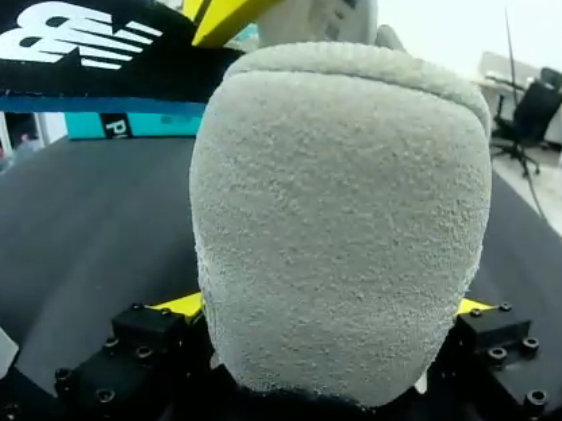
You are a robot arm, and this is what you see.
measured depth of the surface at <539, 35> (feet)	6.3
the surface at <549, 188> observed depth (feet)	5.7
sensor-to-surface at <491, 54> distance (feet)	7.5
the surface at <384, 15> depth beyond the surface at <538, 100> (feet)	2.7
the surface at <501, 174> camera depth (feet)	6.3
